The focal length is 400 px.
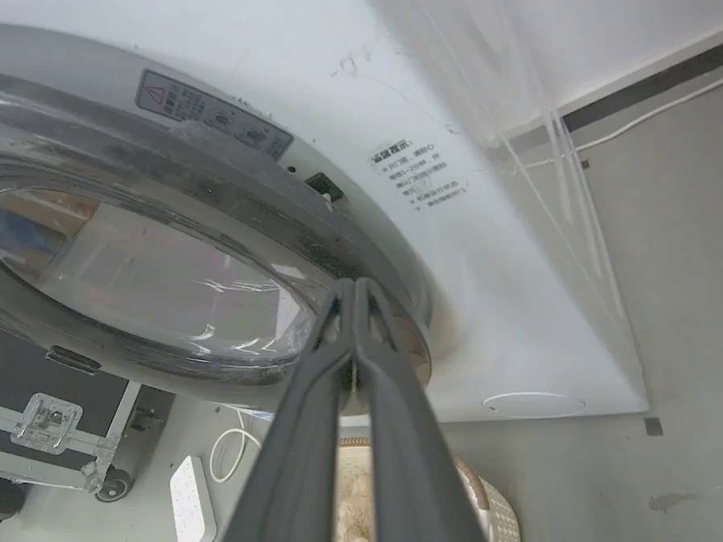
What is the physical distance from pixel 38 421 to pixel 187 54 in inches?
42.64

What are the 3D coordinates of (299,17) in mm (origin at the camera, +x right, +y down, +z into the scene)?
(-23, -93, 142)

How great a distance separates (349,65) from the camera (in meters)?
0.154

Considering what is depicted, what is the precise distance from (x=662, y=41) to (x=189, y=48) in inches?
29.13

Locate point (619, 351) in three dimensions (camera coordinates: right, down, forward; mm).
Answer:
(223, 70, 347)

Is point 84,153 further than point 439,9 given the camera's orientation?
No

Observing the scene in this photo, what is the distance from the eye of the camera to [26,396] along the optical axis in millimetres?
862

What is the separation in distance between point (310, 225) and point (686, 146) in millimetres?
723

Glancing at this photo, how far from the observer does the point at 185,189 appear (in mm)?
142

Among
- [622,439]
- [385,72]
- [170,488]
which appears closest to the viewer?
[385,72]

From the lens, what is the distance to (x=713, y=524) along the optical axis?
0.395m

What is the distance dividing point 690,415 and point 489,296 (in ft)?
1.221

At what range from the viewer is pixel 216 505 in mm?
868

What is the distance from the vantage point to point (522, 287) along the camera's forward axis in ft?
0.849

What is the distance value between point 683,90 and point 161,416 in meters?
1.518

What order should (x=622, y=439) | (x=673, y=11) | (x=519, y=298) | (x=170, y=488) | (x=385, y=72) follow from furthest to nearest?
1. (x=170, y=488)
2. (x=673, y=11)
3. (x=622, y=439)
4. (x=519, y=298)
5. (x=385, y=72)

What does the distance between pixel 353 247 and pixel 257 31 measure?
0.304ft

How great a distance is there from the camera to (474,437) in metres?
0.594

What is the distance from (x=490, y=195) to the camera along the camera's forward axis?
0.198m

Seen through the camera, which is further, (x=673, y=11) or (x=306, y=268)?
(x=673, y=11)

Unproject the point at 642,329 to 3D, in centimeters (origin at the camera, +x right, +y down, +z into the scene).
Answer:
(37.3, 7.8, 53.0)

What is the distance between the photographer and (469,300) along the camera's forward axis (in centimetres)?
28.1

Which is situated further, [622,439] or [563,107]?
[563,107]
